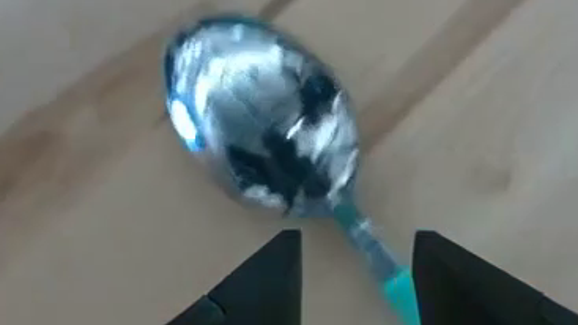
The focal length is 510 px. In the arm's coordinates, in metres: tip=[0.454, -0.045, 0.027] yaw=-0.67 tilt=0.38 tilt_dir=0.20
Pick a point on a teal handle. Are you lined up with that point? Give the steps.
Teal handle: pixel (397, 289)
Where the gripper would land: (323, 226)
Error right in the picture ≈ 0.020 m
Error up in the picture ≈ -0.017 m
Picture right, in the arm's axes = (cos(yaw), sin(yaw)) = (cos(-0.67), sin(-0.67)) = (0.784, -0.621)
Picture up, in the arm's axes = (-sin(yaw), cos(yaw)) = (0.621, 0.784)
Move = error right × picture right + error up × picture up = 0.020 × (0.784, -0.621) + (-0.017) × (0.621, 0.784) = (0.005, -0.026) m
Goal = tip + move = (0.454, -0.045) + (0.005, -0.026) = (0.459, -0.071) m
Length of the move = √(0.005² + (-0.026)²) = 0.026 m
Lined up (within 0.02 m)? 0.026 ≥ 0.02, so no
